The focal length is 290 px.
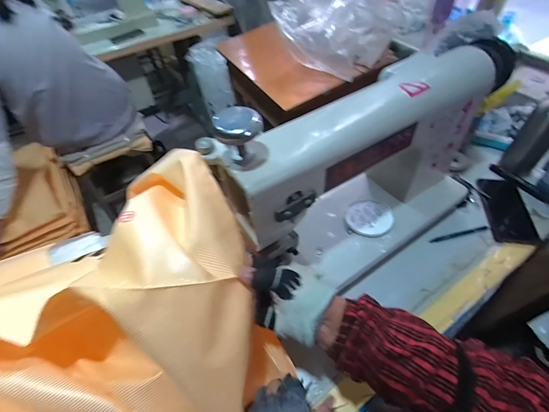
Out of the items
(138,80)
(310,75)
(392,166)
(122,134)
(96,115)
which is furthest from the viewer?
(138,80)

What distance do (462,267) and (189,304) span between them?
1.693 ft

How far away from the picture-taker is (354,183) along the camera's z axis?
61.4 centimetres

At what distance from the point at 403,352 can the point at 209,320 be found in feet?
0.67

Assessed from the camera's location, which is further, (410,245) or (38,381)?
(410,245)

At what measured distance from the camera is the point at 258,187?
1.109ft

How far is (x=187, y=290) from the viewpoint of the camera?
292 mm

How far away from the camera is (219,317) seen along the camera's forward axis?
12.41 inches

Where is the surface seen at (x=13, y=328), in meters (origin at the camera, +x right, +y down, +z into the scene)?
(-0.285, 0.134, 0.321)

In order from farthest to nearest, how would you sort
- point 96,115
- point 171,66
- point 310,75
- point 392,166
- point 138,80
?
point 171,66, point 138,80, point 96,115, point 310,75, point 392,166

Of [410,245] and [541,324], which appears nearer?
[410,245]

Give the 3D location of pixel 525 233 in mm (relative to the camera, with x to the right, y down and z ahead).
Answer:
(641, 70, 753)

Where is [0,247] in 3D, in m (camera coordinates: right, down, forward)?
(-0.942, 0.142, 1.011)

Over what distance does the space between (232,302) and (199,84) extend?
1532mm

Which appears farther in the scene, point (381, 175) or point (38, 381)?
point (381, 175)

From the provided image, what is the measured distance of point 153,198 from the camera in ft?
1.25

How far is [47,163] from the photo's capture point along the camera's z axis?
4.321 feet

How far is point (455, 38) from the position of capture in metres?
0.71

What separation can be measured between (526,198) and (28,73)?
4.606 feet

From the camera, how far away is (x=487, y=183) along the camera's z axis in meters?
0.68

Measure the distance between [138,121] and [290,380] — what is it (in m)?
1.26

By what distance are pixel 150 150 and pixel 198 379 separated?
3.993ft

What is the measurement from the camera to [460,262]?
56.4 centimetres
